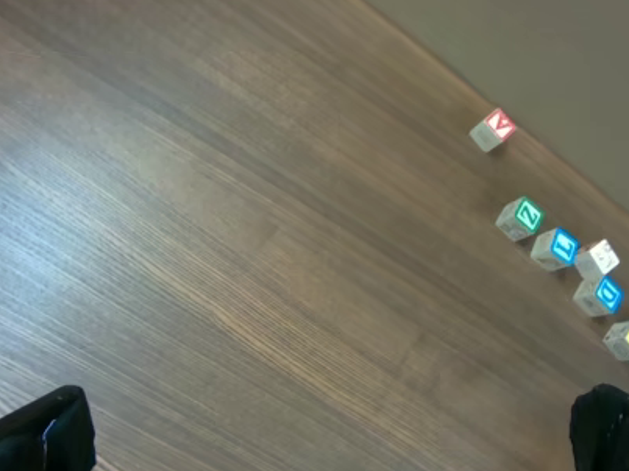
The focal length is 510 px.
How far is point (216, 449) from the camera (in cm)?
38.1
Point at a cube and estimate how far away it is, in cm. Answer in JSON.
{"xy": [518, 222], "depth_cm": 51.4}
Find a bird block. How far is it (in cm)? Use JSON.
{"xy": [490, 133], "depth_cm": 53.8}
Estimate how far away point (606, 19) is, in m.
0.451
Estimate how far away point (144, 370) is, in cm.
38.1
